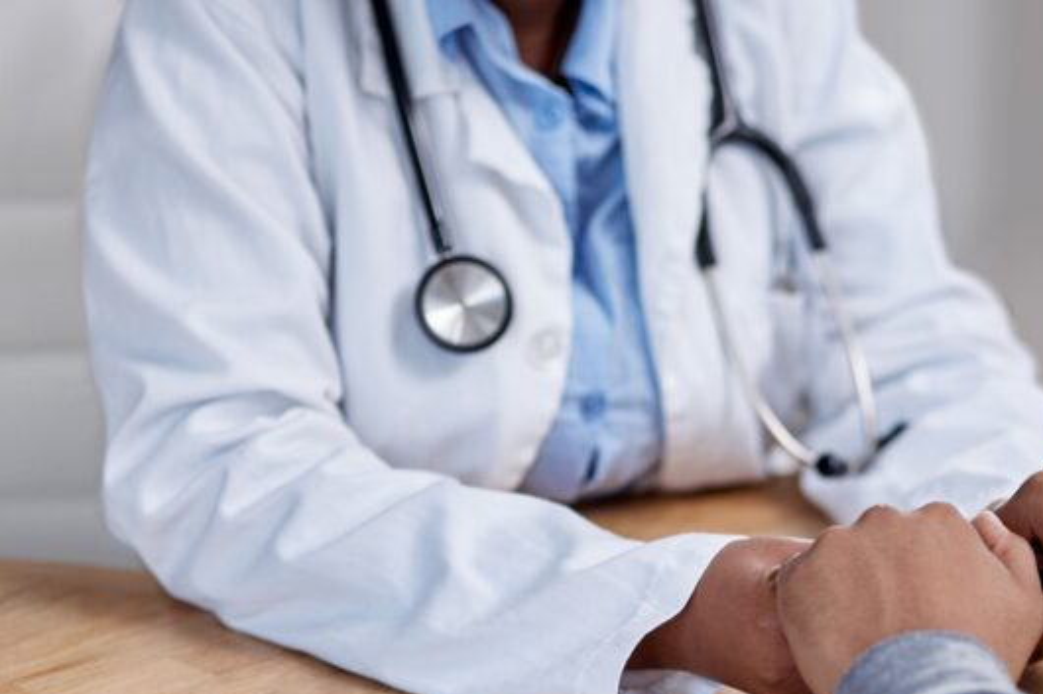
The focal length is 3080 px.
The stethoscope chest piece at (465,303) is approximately 0.05 m in width.
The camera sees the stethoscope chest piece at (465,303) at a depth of 1.53 m.
